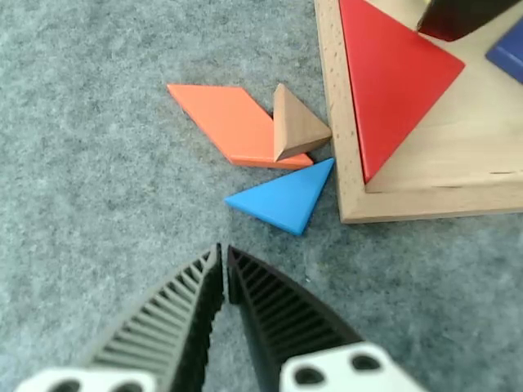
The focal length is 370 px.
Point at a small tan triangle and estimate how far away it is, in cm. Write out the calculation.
Location: (300, 132)
Opposite edges: (273, 122), (320, 121)
Apparent size = sqrt((320 - 273)^2 + (122 - 121)^2) = 47 px
True size: about 1.9 cm
Depth = focal length * true size / apparent size = 370 * 1.9 / 47 = 15.0 cm
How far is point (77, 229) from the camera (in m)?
0.16
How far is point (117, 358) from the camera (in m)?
0.08
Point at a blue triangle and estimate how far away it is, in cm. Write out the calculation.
Location: (282, 202)
Opposite edges: (278, 178), (299, 234)
Apparent size = sqrt((299 - 278)^2 + (234 - 178)^2) = 60 px
True size: about 2.4 cm
Depth = focal length * true size / apparent size = 370 * 2.4 / 60 = 14.8 cm
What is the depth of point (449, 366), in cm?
13.6
